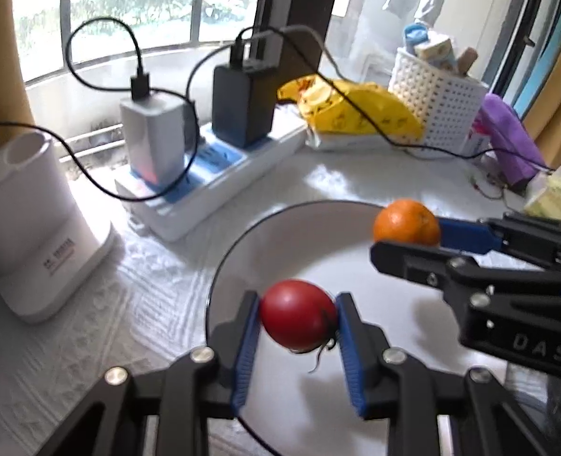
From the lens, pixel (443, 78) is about 24.5 cm away.
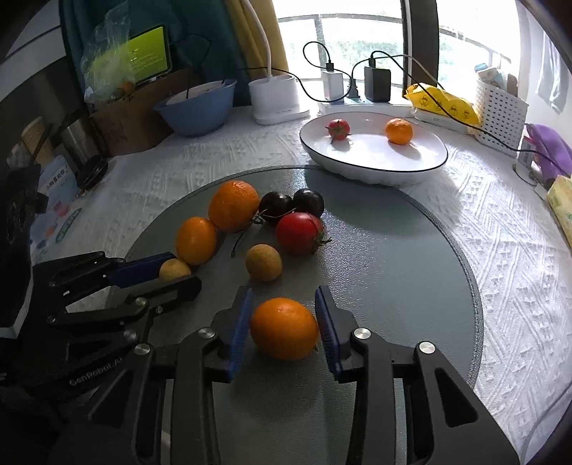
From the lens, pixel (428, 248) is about 14.8 cm away.
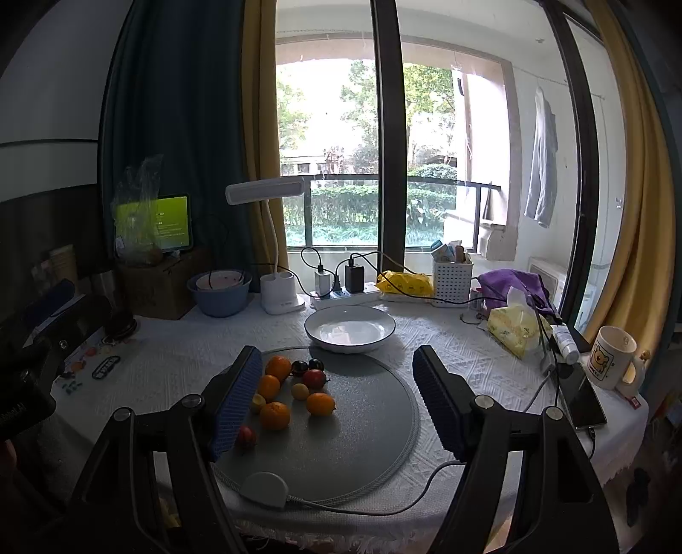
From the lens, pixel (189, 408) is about 6.9 cm away.
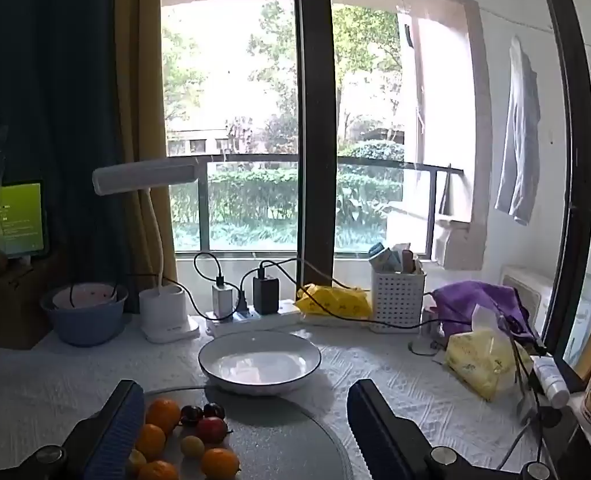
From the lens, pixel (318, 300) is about 65.7 cm away.
